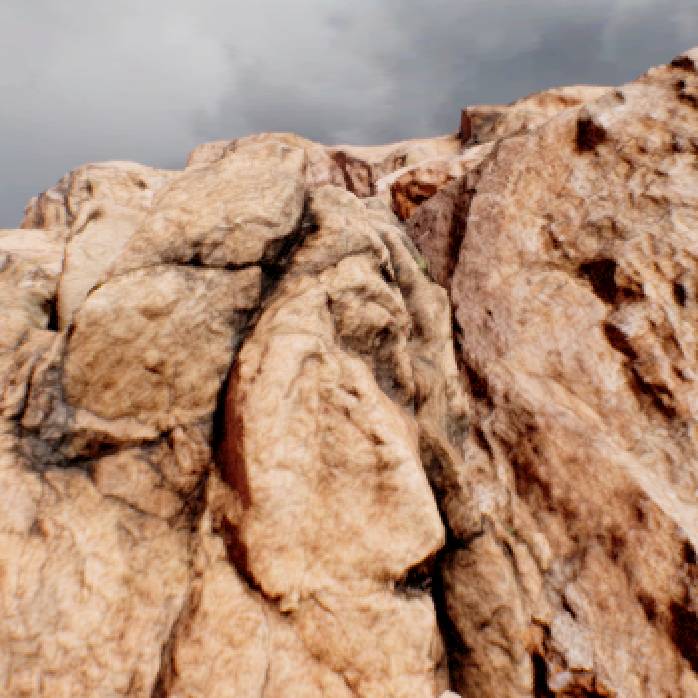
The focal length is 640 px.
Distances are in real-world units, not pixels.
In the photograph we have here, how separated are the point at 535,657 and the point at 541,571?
828 millimetres

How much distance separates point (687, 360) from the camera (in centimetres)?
751

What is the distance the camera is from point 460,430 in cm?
863

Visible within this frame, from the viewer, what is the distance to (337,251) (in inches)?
311

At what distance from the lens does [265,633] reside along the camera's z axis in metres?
6.29

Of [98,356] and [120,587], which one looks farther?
[98,356]

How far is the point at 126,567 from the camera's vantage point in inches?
278

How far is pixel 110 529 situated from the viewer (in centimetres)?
749

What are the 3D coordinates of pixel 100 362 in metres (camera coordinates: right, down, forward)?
(-3.06, 0.10, 8.30)

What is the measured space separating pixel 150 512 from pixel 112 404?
1.40 metres

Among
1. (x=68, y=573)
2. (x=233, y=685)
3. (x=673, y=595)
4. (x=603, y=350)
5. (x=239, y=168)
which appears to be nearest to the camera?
(x=233, y=685)

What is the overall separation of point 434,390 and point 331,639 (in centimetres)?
332

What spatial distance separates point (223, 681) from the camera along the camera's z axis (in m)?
6.24

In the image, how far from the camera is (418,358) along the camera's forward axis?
8519 millimetres

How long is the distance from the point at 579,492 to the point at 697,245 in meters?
3.38

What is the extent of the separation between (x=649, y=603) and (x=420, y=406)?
319 cm

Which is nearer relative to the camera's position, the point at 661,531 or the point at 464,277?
the point at 661,531

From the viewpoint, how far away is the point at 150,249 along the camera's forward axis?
845cm

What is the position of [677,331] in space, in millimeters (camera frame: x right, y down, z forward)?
(4019, -242, 7593)

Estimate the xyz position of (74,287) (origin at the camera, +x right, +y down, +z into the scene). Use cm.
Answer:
(-445, -109, 1073)

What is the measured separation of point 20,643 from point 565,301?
23.2ft

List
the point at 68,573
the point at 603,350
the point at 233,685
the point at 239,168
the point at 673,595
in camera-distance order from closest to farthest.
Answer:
1. the point at 233,685
2. the point at 673,595
3. the point at 68,573
4. the point at 603,350
5. the point at 239,168
